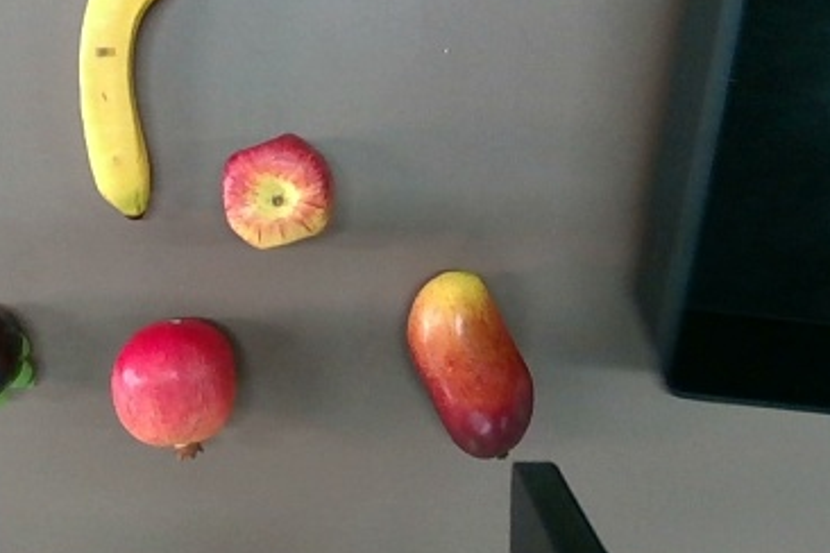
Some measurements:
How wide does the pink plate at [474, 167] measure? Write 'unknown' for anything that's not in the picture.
unknown
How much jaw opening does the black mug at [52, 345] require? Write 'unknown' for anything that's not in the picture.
unknown
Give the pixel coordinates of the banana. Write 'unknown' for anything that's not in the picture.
[119, 64]
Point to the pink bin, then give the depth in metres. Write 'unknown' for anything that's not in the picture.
unknown
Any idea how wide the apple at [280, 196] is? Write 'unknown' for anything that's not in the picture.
0.065 metres
